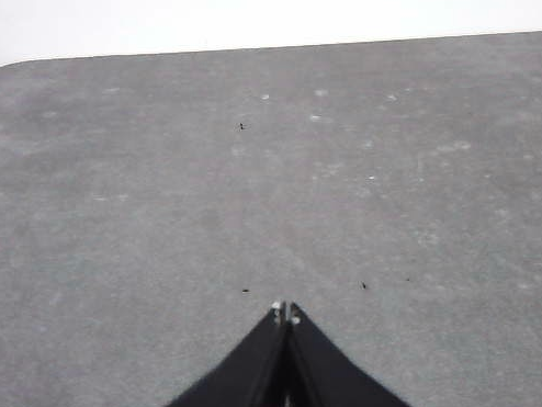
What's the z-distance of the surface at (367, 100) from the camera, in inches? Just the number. 22.2
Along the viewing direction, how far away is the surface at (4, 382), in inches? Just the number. 10.2
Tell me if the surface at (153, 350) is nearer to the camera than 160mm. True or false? false
